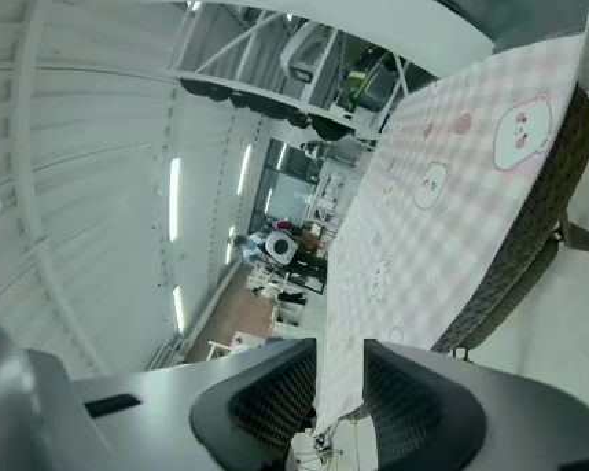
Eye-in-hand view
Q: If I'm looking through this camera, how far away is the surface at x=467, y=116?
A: 8 inches
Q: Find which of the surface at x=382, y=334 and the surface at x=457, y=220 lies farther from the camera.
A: the surface at x=382, y=334
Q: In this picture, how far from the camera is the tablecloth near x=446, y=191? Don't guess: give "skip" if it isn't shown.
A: 9 inches
